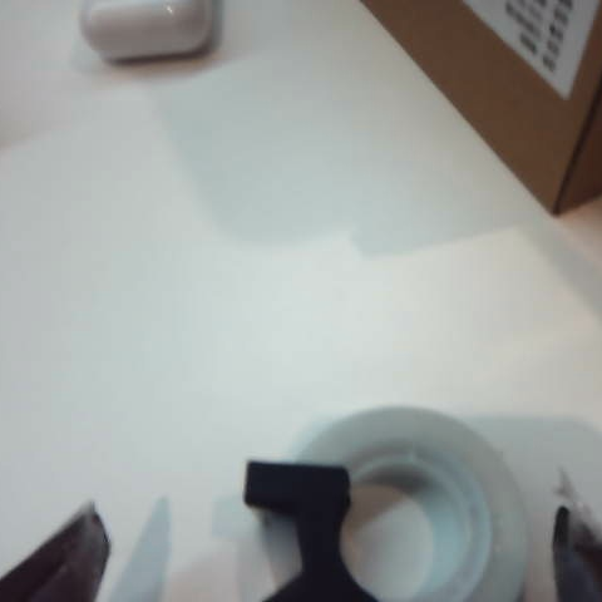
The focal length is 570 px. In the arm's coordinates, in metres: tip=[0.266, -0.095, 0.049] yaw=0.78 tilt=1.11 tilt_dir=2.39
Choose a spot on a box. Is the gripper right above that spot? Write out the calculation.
Box: at (588, 93)
Where the gripper would land: (337, 547)
Offset right in the picture ≈ 0.055 m
Offset up in the picture ≈ 0.090 m
Picture right, in the arm's axes = (cos(yaw), sin(yaw)) = (cos(0.78), sin(0.78)) = (0.711, 0.703)
Picture up, in the arm's axes = (-sin(yaw), cos(yaw)) = (-0.703, 0.711)
Move = offset right * picture right + offset up * picture up = 0.055 * (0.711, 0.703) + 0.090 * (-0.703, 0.711) = (-0.024, 0.103) m
New position = tip + move = (0.266, -0.095) + (-0.024, 0.103) = (0.242, 0.008) m
Length of the move = sqrt((-0.024)^2 + 0.103^2) = 0.106 m
Lined up (within 0.02 m)? 0.106 >= 0.02, so no
